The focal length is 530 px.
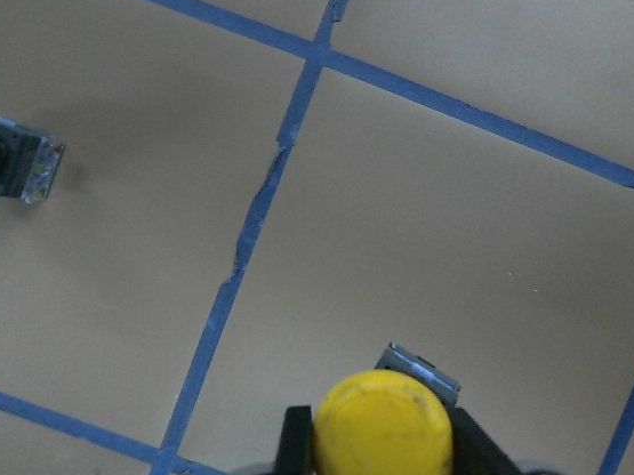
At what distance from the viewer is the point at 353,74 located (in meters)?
0.288

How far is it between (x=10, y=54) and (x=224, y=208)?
0.453 ft

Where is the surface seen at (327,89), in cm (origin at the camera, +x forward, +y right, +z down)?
(28.9, 0.6, -8.0)

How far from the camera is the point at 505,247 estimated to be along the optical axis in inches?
11.43

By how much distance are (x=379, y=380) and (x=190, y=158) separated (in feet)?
0.620

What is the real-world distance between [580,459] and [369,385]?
8.70 inches

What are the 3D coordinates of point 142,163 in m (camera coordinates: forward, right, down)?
(0.291, -0.094, -0.040)

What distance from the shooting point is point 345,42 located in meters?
0.288

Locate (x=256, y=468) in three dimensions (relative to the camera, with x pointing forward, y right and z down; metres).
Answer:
(0.296, -0.034, 0.129)

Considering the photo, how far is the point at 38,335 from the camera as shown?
0.296m

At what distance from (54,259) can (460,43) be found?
0.250 m

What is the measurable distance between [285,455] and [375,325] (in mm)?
171

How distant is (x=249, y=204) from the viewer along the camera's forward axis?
292mm

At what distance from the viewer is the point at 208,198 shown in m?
0.292

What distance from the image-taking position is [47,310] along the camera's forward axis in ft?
0.970

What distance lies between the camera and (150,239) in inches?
11.55

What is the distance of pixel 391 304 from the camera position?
29.3cm

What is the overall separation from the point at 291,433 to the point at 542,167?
0.218 meters
